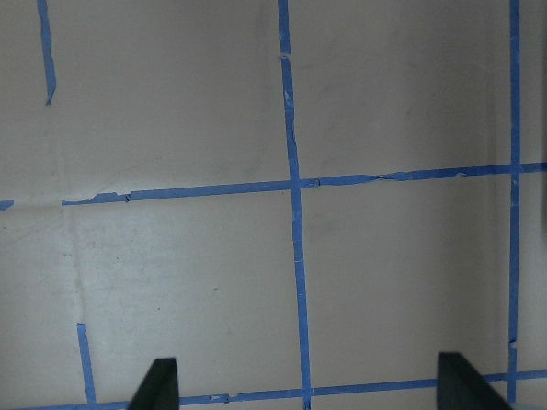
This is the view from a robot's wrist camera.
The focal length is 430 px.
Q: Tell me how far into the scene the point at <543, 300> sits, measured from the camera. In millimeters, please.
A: 480 millimeters
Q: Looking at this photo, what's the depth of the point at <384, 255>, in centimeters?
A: 47.0 centimeters
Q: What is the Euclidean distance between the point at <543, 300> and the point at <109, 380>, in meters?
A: 0.500 meters
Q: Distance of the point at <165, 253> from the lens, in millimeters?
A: 466 millimeters
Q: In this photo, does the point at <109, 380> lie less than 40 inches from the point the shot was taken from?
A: yes
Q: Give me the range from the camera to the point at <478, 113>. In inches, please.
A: 17.8 inches
